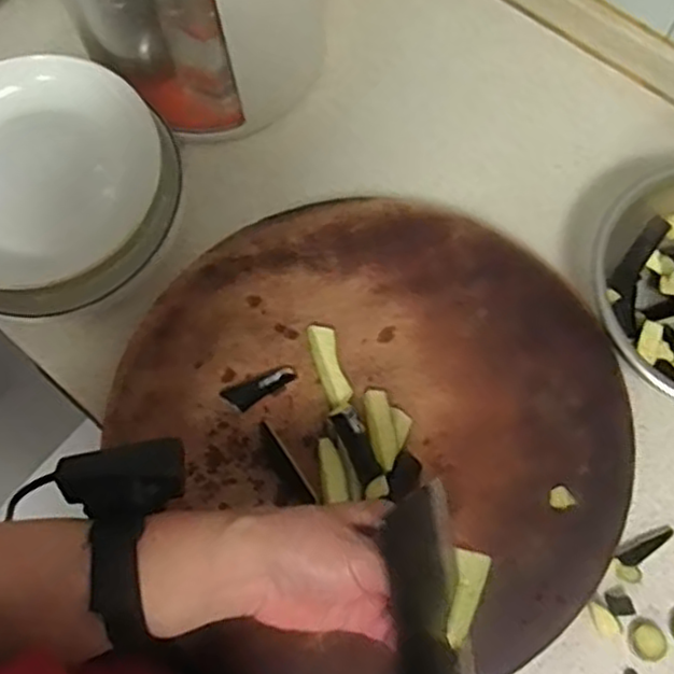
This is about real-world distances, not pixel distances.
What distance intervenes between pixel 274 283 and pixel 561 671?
1.193ft

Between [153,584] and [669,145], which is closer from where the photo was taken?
[153,584]

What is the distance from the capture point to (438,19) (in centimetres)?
70.1

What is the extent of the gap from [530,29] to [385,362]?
37.3 cm

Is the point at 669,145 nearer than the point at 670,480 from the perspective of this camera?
No

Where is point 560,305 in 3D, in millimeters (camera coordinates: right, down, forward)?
(177, -25, 587)

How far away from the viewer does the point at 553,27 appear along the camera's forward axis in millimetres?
704

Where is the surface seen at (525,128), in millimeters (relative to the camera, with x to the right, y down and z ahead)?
(173, -192, 675)

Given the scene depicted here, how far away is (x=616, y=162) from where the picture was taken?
0.661 metres

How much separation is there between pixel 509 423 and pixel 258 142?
33.8 cm

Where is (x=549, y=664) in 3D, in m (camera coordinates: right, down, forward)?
(0.156, 0.240, 0.553)

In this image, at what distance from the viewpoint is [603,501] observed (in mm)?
549

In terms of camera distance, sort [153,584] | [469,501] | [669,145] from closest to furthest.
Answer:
[153,584] → [469,501] → [669,145]

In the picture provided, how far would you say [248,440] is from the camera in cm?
56.8

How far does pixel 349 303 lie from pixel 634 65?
34.8cm

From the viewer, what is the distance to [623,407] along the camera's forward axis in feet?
1.861

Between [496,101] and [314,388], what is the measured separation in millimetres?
323

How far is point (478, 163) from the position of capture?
2.190 feet

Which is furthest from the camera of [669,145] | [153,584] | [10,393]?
[10,393]

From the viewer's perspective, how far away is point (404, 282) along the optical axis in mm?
603

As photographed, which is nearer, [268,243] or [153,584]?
[153,584]

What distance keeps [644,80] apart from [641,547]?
408mm

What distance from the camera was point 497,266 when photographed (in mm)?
598
